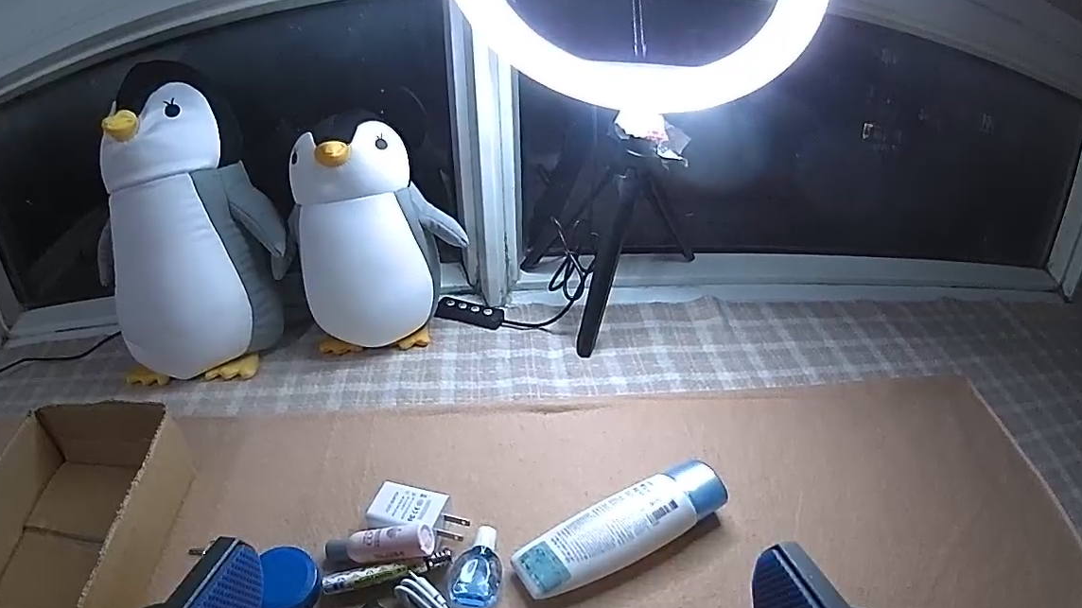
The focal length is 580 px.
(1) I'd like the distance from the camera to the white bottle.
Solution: 34.5 cm.
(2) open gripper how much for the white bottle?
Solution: 4.2 cm.
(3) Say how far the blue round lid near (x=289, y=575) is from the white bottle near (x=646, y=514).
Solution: 22.6 cm.
